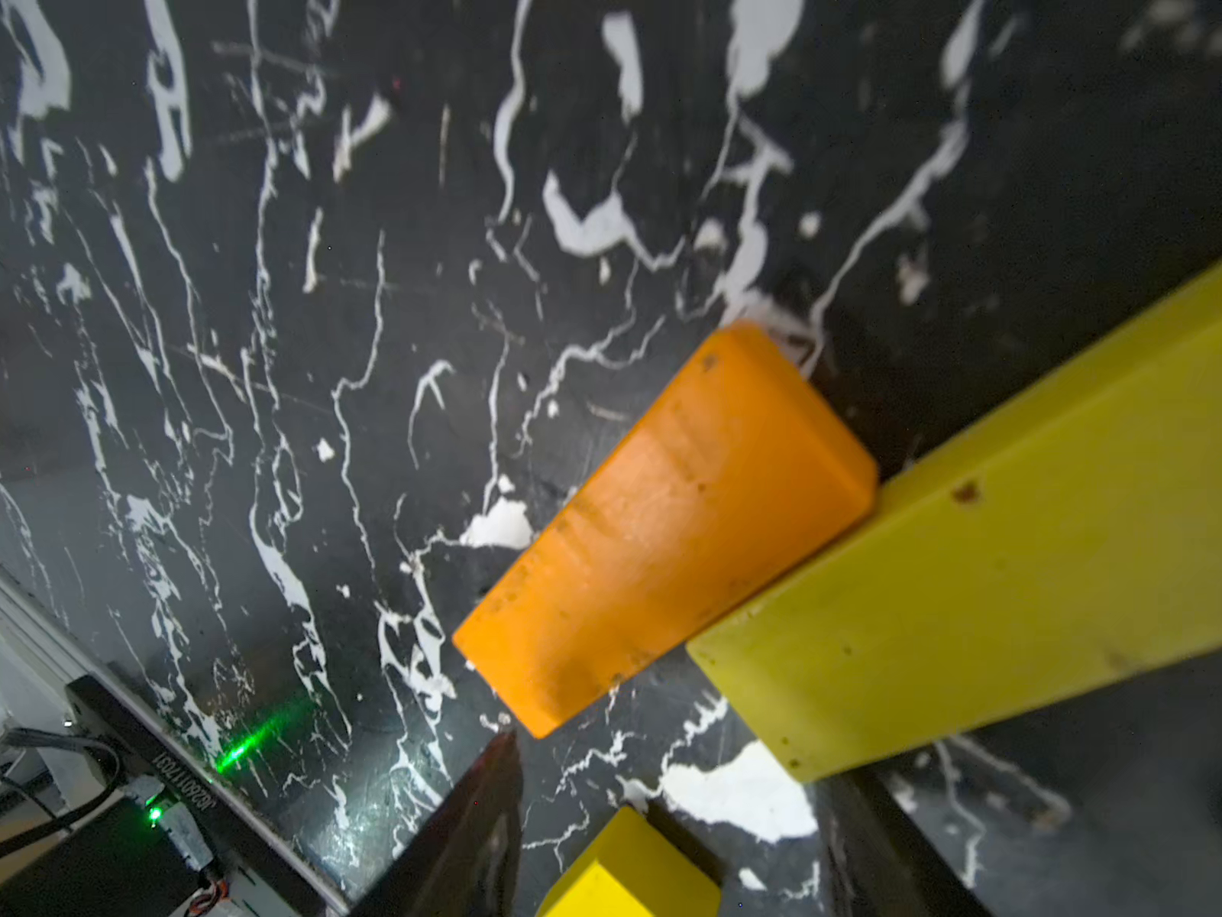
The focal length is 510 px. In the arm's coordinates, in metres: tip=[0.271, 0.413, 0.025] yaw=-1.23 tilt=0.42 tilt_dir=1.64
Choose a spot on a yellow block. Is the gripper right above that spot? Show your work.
Yellow block: at (629, 876)
Spot straight below the gripper: (700, 706)
Offset right in the picture: about -0.012 m
Offset up in the picture: about -0.040 m
Picture right, in the arm's axes = (cos(yaw), sin(yaw)) = (cos(-1.23), sin(-1.23)) = (0.334, -0.942)
Picture up, in the arm's axes = (-sin(yaw), cos(yaw)) = (0.942, 0.334)
Move = offset right * picture right + offset up * picture up = -0.012 * (0.334, -0.942) + (-0.040) * (0.942, 0.334) = (-0.042, -0.002) m
Goal = tip + move = (0.271, 0.413) + (-0.042, -0.002) = (0.229, 0.411) m
Distance to move = sqrt((-0.042)^2 + (-0.002)^2) = 0.042 m
Lined up (within 0.02 m)? 0.042 >= 0.02, so no
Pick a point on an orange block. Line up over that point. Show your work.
Orange block: at (736, 479)
Spot straight below the gripper: (700, 706)
Offset right in the picture: about 0.010 m
Offset up in the picture: about 0.056 m
Picture right, in the arm's axes = (cos(yaw), sin(yaw)) = (cos(-1.23), sin(-1.23)) = (0.334, -0.942)
Picture up, in the arm's axes = (-sin(yaw), cos(yaw)) = (0.942, 0.334)
Move = offset right * picture right + offset up * picture up = 0.010 * (0.334, -0.942) + 0.056 * (0.942, 0.334) = (0.056, 0.009) m
Goal = tip + move = (0.271, 0.413) + (0.056, 0.009) = (0.327, 0.422) m
Distance to move = sqrt(0.056^2 + 0.009^2) = 0.057 m
Lined up to begin with (within 0.02 m)? 0.057 >= 0.02, so no
